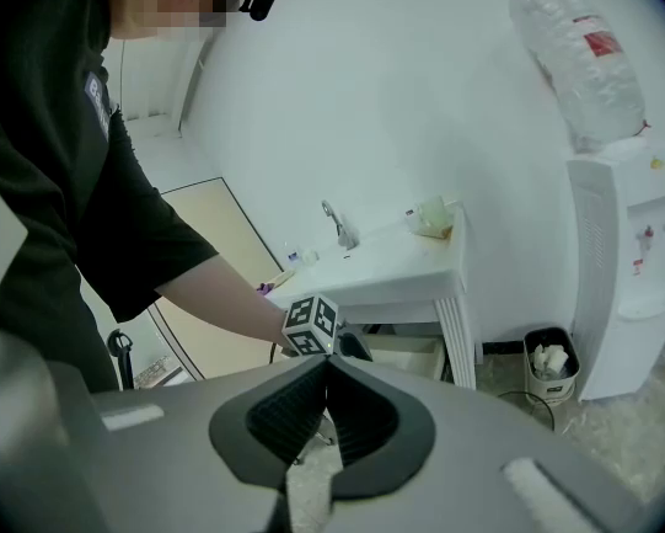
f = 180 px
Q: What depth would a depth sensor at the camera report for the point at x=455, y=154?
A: 52.0 cm
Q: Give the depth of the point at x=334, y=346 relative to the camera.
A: 32.2 cm
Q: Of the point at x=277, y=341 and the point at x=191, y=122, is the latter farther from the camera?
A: yep
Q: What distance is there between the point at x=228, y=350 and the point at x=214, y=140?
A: 169.9 cm
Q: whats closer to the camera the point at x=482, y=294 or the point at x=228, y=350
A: the point at x=482, y=294
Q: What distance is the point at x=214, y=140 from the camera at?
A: 127.0 cm
